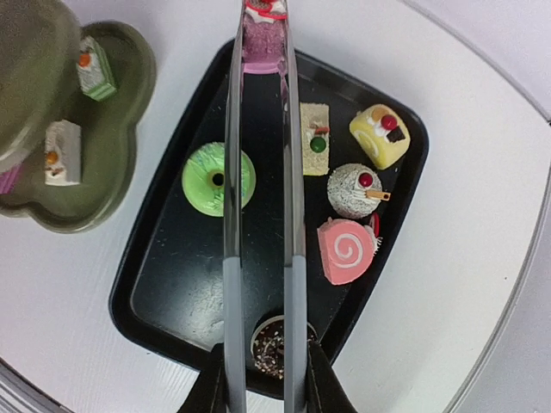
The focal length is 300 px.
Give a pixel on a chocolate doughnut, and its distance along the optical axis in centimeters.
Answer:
[274,345], 26.4 centimeters

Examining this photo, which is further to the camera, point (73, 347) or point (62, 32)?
point (73, 347)

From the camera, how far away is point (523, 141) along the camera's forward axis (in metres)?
0.314

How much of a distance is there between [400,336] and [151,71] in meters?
0.413

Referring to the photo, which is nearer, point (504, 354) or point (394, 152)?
point (394, 152)

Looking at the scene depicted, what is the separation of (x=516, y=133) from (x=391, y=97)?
23.4 cm

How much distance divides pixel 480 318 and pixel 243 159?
0.371 m

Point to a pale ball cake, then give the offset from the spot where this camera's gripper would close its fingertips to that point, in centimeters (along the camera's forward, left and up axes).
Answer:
[355,190], offset (17.5, -8.1, 6.7)

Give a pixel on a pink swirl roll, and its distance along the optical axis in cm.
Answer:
(346, 248), 26.5 cm

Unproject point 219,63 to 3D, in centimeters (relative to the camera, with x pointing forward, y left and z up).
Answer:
(26.9, 5.0, 14.3)

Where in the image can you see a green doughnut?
[217, 178]

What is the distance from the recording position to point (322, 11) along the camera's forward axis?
295 millimetres

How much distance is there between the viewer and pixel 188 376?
0.293 m

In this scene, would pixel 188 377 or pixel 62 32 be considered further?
pixel 188 377

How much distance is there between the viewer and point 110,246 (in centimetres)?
28.5

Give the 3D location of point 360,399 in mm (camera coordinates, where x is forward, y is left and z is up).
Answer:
(305, -114, -241)

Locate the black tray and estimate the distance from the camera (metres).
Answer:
[173,285], 0.289 metres

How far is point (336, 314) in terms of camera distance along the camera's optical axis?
11.79 inches

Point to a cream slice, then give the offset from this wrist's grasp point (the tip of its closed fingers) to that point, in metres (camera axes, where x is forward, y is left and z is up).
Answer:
(316,138), offset (0.159, -0.042, 0.112)

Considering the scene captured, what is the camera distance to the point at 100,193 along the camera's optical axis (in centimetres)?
27.5

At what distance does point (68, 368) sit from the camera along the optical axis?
283 millimetres

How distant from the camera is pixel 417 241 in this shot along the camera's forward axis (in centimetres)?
30.5

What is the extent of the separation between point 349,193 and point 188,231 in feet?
0.532
